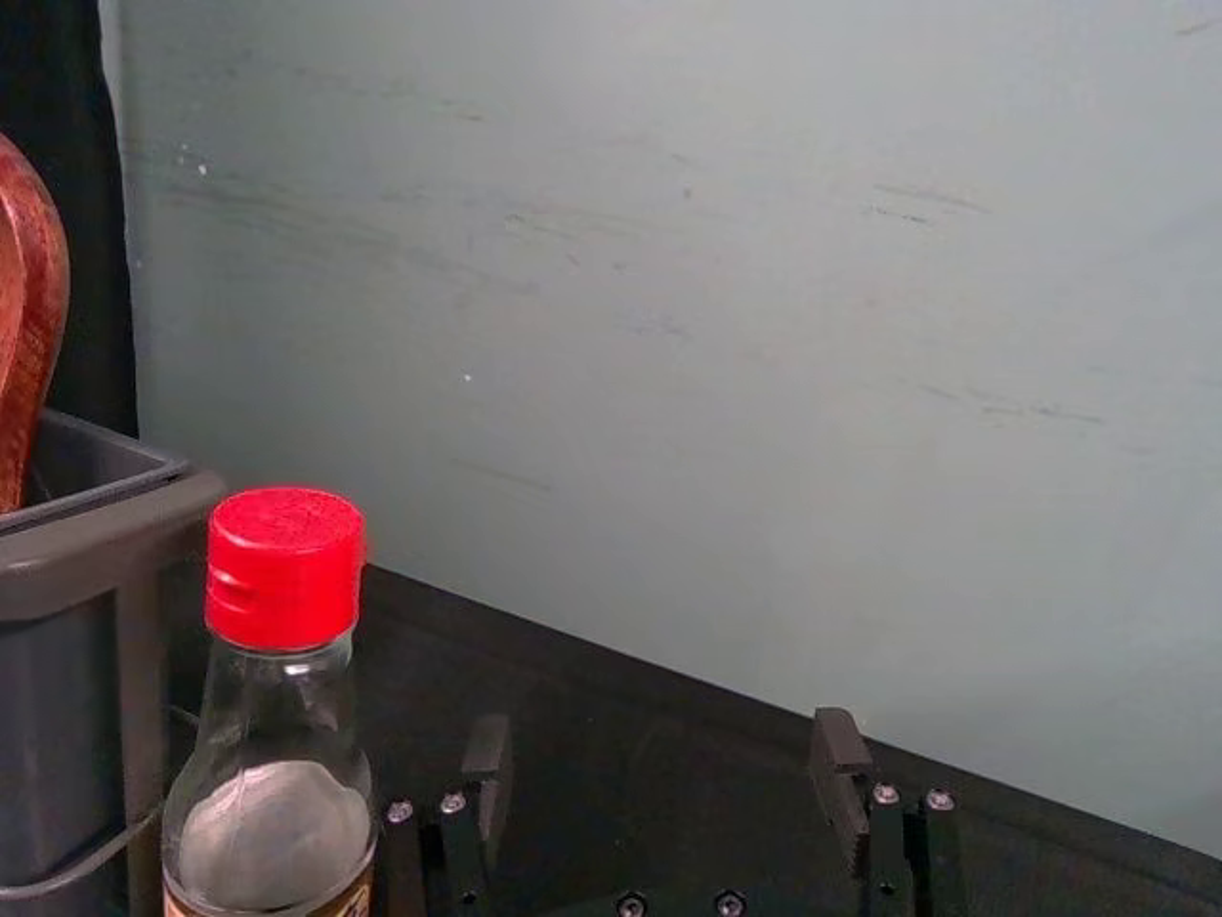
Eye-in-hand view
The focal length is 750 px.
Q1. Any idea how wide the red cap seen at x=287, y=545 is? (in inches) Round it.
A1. 1 in

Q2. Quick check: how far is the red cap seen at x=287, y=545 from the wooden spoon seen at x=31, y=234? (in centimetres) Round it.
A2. 10 cm

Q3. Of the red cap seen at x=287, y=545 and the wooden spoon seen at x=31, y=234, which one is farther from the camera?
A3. the wooden spoon

